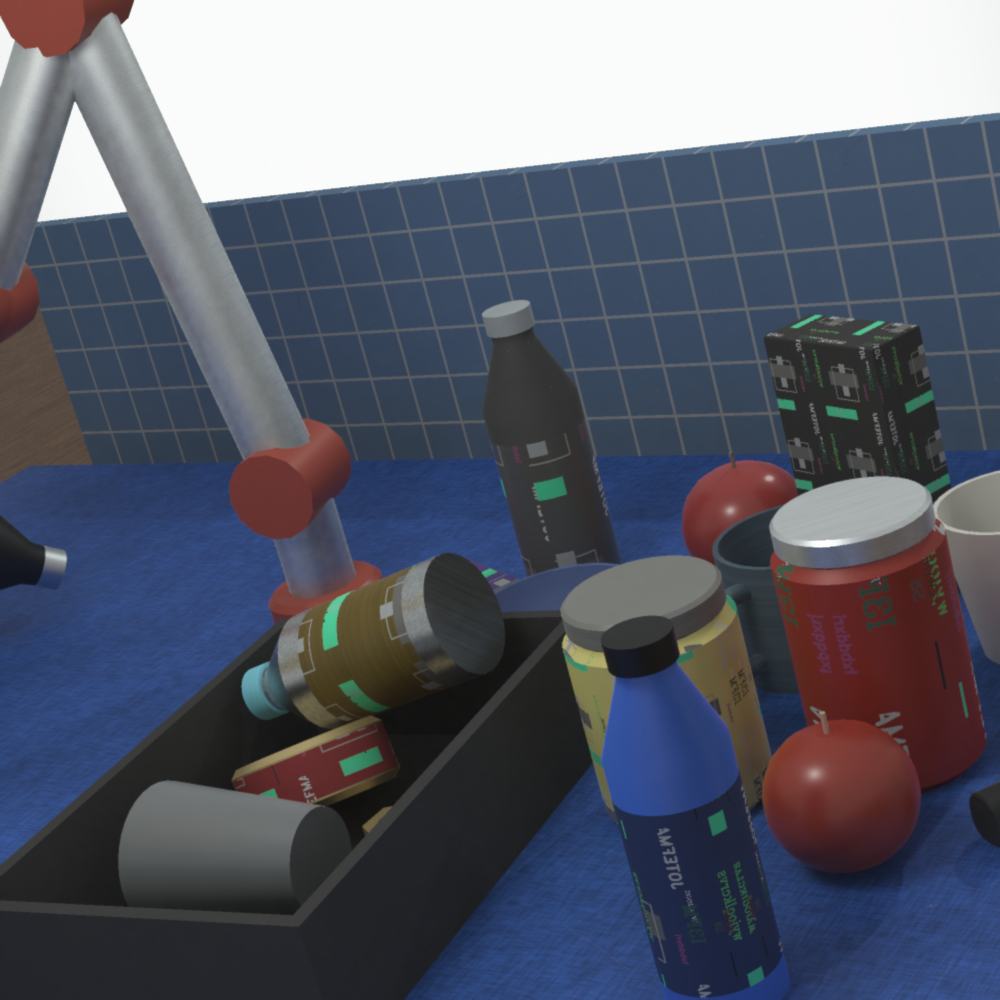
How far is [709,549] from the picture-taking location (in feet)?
4.289

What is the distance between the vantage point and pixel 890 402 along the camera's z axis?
1.203 metres

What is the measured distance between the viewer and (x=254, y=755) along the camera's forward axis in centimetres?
123.1

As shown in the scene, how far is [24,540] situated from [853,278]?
622mm

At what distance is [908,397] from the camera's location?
3.970 feet

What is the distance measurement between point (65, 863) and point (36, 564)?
0.528 meters

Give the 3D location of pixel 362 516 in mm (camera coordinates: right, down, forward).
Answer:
(-103, 12, 1637)

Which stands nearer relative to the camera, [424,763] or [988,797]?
[988,797]

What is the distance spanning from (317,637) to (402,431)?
69.4cm

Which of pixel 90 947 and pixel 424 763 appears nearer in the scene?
pixel 90 947

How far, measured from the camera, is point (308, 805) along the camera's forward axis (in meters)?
1.061

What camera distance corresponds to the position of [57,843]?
108.8 cm

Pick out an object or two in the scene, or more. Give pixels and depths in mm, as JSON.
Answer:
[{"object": "cup", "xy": [226, 850], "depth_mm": 1051}]

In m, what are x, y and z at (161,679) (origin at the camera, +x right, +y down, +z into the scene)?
(-0.222, 0.118, 1.437)

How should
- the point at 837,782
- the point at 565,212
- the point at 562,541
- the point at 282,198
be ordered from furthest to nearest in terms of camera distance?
the point at 282,198
the point at 565,212
the point at 562,541
the point at 837,782

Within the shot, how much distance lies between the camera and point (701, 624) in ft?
3.421

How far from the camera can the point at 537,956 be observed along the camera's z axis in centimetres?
100.7

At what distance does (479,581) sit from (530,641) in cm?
5.2
